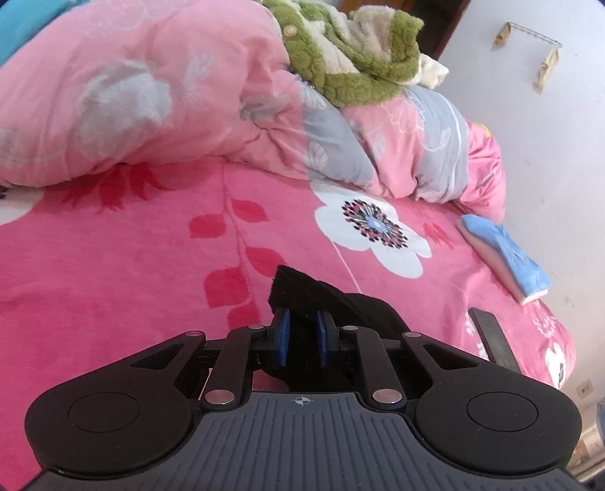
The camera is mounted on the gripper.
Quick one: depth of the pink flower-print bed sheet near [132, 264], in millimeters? 215mm from the camera.
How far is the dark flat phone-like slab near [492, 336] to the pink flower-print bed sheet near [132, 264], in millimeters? Close to 473mm.
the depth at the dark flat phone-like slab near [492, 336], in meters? Roughly 0.352m.
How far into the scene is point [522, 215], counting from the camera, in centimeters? I'd say 118.5cm.
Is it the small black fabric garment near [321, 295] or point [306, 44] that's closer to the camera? The small black fabric garment near [321, 295] is closer to the camera.
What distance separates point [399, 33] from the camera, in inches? I'd say 12.2in.
